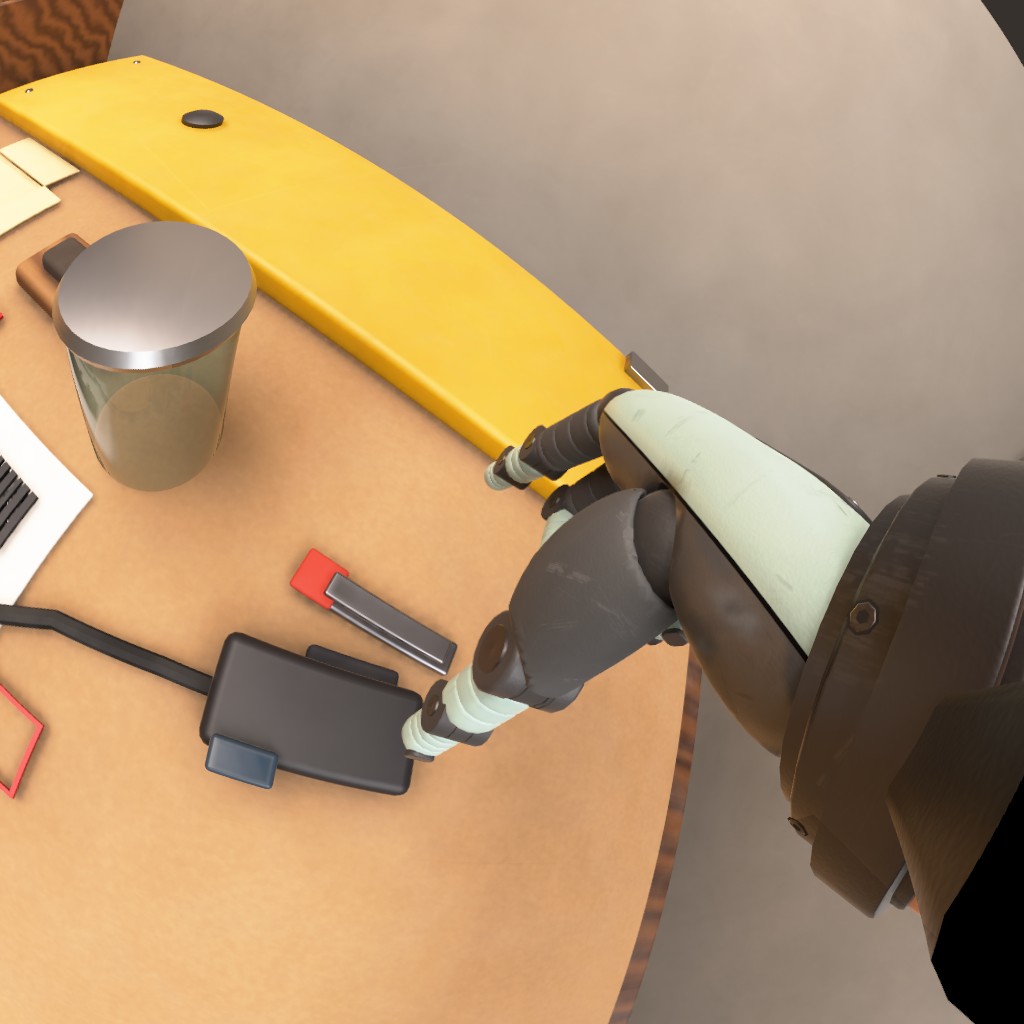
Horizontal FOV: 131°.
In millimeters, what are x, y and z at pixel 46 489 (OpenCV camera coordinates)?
(-284, -14, 166)

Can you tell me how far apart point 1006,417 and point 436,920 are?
1521 millimetres

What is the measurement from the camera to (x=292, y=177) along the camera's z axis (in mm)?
364

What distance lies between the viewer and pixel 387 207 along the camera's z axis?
43.6cm

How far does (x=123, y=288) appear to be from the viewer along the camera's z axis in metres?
0.13

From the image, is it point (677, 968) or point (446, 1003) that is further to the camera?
point (677, 968)

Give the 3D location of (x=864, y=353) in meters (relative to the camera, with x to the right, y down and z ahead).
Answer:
(0.795, -0.358, 0.744)

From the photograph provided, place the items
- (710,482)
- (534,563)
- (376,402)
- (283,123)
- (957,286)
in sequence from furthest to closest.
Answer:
1. (957,286)
2. (283,123)
3. (376,402)
4. (534,563)
5. (710,482)

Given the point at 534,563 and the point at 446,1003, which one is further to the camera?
the point at 446,1003

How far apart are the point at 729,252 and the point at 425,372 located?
74.3 centimetres

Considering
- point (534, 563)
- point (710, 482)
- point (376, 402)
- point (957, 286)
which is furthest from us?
point (957, 286)

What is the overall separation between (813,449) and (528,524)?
97.5 cm

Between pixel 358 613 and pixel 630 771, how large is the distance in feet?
0.90

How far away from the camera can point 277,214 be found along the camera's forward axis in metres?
0.33

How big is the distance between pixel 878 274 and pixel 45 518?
4.039 ft

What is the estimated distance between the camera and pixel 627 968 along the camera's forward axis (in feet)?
0.86

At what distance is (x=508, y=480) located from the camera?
188mm

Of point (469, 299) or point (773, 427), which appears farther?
point (773, 427)

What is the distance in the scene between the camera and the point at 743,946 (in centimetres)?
63.0

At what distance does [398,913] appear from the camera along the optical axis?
0.19m

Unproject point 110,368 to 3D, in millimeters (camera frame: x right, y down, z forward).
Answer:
(-163, -58, 123)

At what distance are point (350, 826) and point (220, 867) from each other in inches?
3.34

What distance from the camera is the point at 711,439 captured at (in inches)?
3.03
